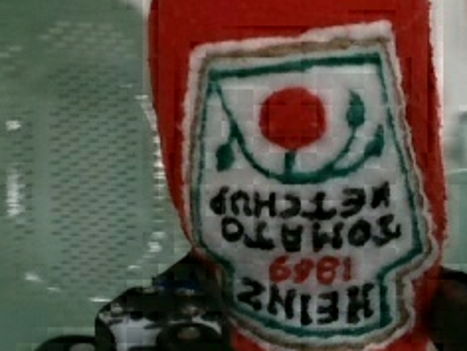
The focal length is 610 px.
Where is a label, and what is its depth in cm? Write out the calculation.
Location: (305, 201)
Edge pixels: (188, 219), (417, 173)
Span in pixels = √((417 − 188)² + (219 − 173)²) = 234 px
True span ≈ 4.7 cm
Depth = focal length × true span ÷ span in pixels = 610 × 4.7 ÷ 234 = 12.3 cm
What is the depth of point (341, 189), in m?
0.121
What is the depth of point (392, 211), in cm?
12.2
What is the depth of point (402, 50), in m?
0.117
